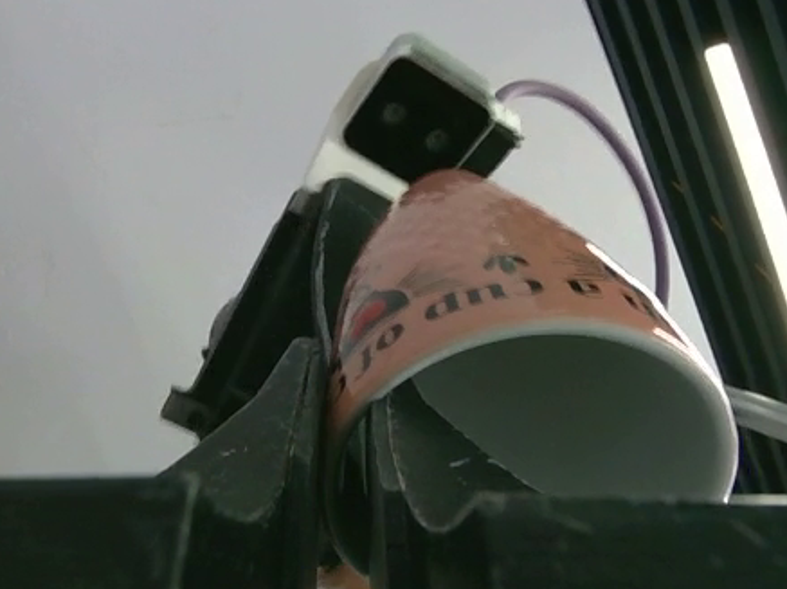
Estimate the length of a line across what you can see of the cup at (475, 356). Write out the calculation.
Real size ≈ 5.7 cm
Opposite edges: (329, 386), (668, 318)
Apparent size = √((668 - 329)² + (386 - 318)²) = 346 px
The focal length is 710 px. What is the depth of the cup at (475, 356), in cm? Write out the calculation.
Depth = focal length · real size / apparent size = 710 · 5.7 / 346 = 11.7 cm
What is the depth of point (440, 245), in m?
0.126
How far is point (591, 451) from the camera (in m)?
0.146
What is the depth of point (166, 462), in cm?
81.7
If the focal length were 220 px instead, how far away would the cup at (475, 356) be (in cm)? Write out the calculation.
Depth = focal length · real size / apparent size = 220 · 5.7 / 346 = 3.6 cm
